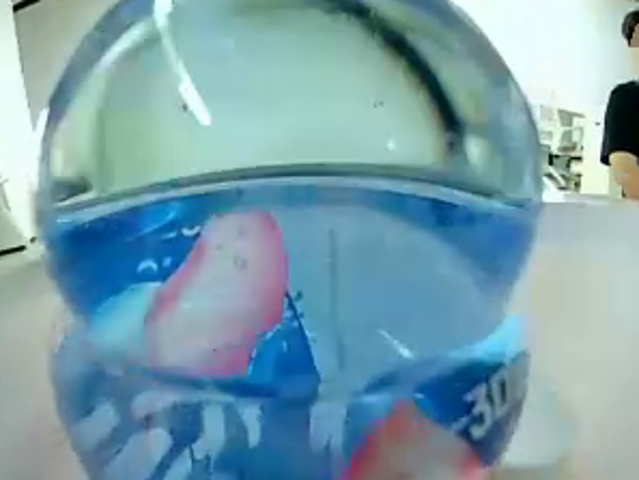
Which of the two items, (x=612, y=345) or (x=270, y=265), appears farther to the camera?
(x=612, y=345)

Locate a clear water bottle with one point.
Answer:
[293, 336]

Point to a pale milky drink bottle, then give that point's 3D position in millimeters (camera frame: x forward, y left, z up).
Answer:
[523, 476], at (115, -64, -69)

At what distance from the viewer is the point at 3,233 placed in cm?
333.2

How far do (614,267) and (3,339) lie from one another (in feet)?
0.796

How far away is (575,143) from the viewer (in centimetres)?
339.2

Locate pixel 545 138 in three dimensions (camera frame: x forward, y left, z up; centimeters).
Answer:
(343.6, -188.6, 91.7)

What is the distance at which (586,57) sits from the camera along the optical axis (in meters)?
3.156

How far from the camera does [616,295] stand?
0.156m

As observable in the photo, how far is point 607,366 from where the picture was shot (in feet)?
0.531

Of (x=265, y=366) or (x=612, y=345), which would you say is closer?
(x=265, y=366)

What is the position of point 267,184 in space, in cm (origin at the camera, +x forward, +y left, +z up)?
(5.0, 0.6, 0.6)

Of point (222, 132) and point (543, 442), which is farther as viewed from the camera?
point (543, 442)

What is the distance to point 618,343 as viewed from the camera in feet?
0.519

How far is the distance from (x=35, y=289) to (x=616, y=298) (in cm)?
23.3

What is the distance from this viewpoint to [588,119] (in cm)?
326.2

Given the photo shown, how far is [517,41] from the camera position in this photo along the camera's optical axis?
312.8cm

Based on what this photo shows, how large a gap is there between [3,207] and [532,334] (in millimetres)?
4184

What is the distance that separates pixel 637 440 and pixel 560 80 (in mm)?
3952
